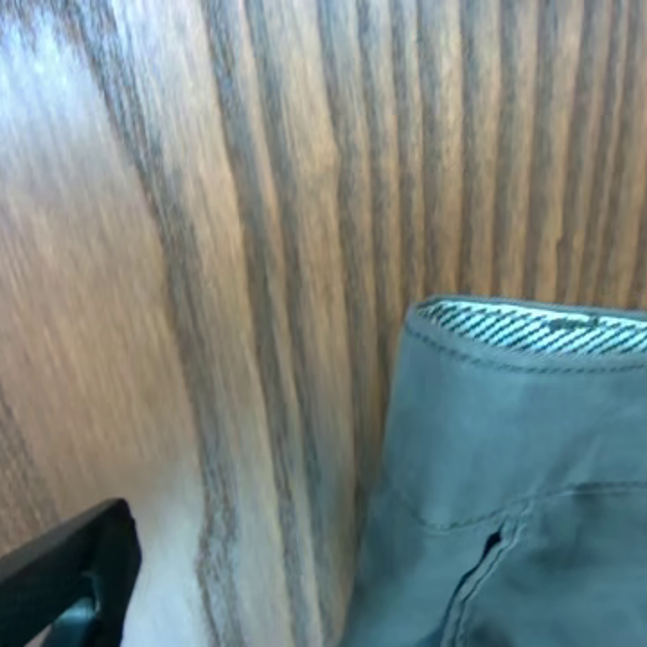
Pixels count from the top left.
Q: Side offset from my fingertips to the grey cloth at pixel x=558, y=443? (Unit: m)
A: Right by 0.033 meters
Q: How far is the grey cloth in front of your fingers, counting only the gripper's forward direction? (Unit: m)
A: 0.035 meters
